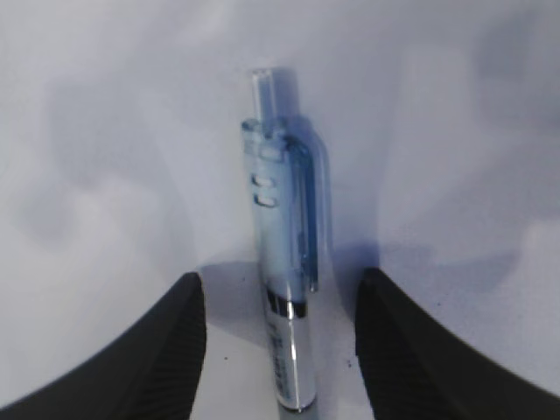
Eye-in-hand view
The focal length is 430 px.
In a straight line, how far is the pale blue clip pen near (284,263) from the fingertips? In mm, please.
16 mm
